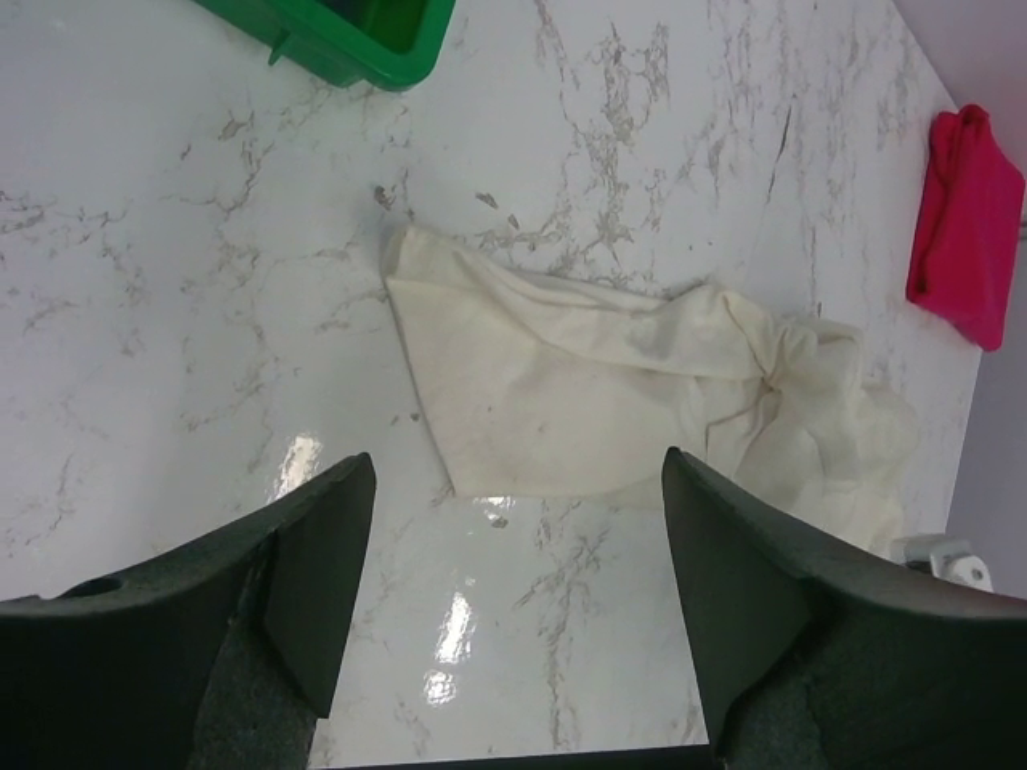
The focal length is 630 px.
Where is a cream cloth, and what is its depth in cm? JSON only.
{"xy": [557, 385], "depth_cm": 38.1}
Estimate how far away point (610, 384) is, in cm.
40.2
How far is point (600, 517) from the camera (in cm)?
41.6
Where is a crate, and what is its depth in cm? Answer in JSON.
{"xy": [401, 44], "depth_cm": 25.4}
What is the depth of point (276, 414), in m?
0.29
